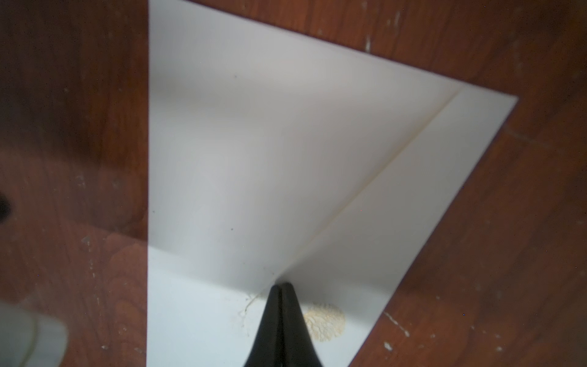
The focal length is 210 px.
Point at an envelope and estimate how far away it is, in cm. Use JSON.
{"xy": [316, 148], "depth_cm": 7.1}
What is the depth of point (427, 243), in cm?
7.8
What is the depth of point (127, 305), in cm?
11.6
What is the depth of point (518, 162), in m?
0.065
